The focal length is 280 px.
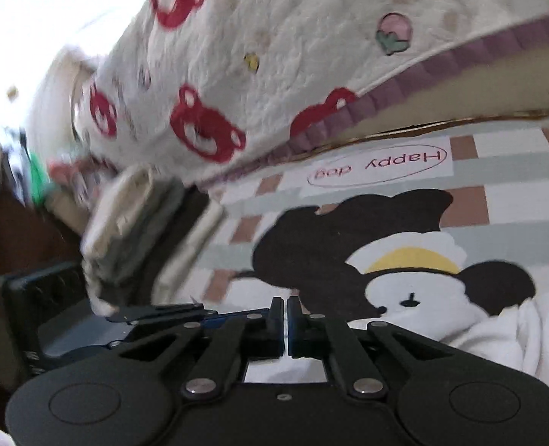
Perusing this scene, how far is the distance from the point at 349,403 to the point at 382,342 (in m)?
0.031

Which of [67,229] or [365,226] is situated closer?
[365,226]

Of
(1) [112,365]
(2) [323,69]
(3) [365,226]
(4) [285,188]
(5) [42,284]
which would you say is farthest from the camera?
(4) [285,188]

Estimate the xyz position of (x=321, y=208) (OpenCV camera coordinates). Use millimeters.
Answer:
(82, -26, 494)

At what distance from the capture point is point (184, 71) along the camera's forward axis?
593 mm

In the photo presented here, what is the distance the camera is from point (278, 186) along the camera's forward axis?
626mm

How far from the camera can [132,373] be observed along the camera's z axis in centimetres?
5.6

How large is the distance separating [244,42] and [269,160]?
31.2cm

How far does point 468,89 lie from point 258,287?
0.506 metres

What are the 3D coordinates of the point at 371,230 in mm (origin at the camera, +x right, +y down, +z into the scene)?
(140, 10, 397)

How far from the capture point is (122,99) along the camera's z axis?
75.9cm

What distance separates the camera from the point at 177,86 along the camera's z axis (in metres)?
0.637

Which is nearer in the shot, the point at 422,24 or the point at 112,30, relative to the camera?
the point at 422,24

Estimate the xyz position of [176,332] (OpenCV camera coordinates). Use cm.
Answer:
(-3.3, 3.5, 8.4)

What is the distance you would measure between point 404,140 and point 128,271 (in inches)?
24.01

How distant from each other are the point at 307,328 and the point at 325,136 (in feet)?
1.832

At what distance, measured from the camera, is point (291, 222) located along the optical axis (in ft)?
1.692

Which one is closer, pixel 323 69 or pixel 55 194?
pixel 323 69

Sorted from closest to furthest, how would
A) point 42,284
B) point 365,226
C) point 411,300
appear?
1. point 42,284
2. point 411,300
3. point 365,226

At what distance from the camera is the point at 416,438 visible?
1.41 inches

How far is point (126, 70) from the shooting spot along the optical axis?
26.54 inches

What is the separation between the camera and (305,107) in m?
0.557

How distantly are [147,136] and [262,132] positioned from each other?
43.7cm
